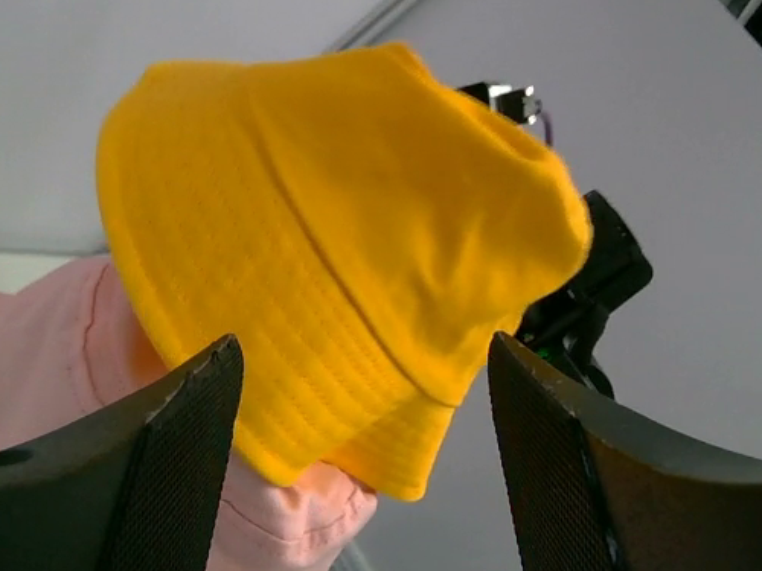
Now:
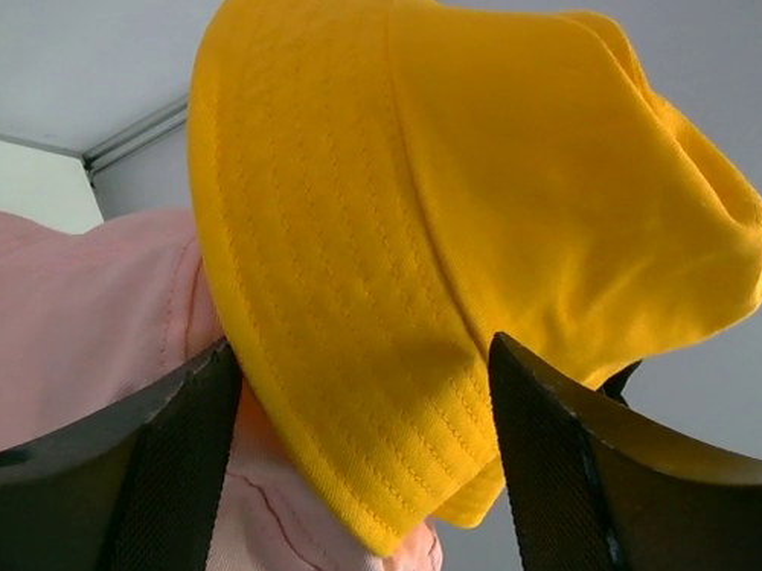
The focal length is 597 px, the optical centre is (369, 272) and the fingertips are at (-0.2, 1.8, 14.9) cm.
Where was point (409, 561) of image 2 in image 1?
[317, 497]
